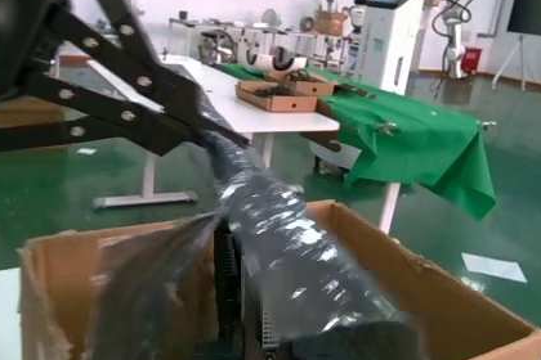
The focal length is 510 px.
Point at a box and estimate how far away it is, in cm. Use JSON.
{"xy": [299, 102], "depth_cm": 167.6}
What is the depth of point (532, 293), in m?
2.077
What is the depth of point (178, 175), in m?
3.002
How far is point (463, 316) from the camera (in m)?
0.394
